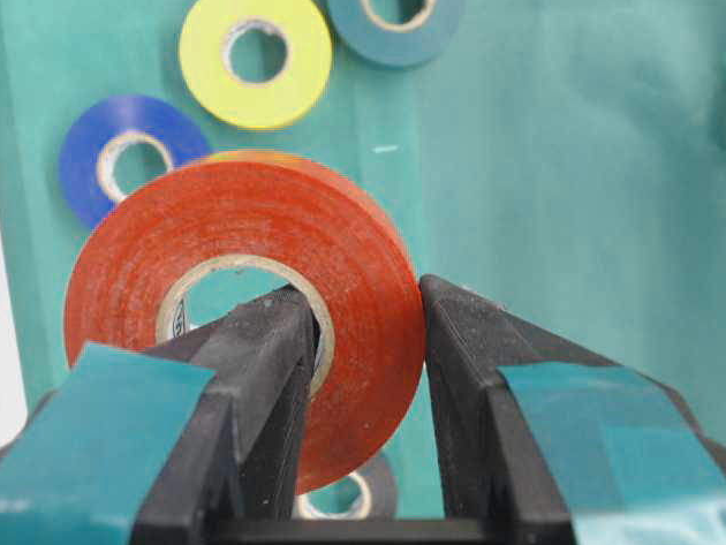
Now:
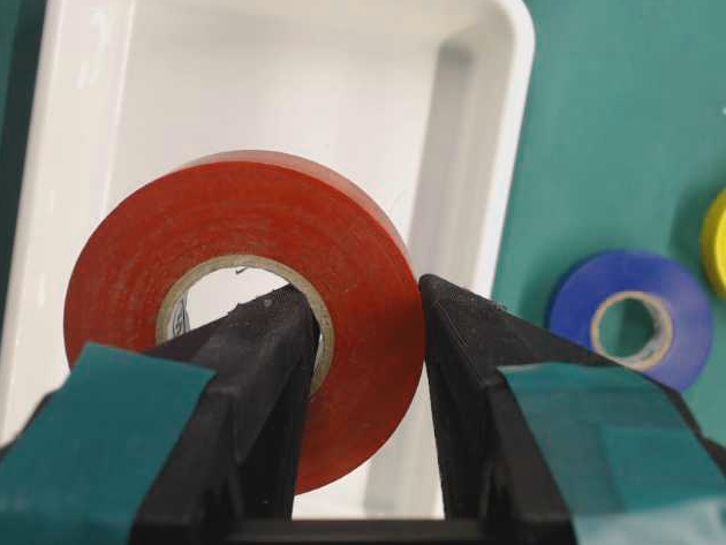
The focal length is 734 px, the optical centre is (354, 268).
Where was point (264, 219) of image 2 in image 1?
moved
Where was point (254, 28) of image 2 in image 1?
out of view
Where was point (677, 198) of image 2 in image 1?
[156, 41]
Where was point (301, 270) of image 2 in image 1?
moved
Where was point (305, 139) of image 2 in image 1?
out of view
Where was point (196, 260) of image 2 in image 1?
moved
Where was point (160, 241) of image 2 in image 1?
moved
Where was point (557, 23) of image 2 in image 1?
out of view
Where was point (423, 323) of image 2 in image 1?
moved
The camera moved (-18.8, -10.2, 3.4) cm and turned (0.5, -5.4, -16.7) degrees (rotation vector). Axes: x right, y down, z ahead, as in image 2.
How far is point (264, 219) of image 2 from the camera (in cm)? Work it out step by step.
Match in image 1: it moved, so can't triangulate
Estimated depth ≈ 13.9 cm
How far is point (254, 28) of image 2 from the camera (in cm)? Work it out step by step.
Match in image 1: out of view, so can't triangulate
Estimated depth ≈ 36.8 cm
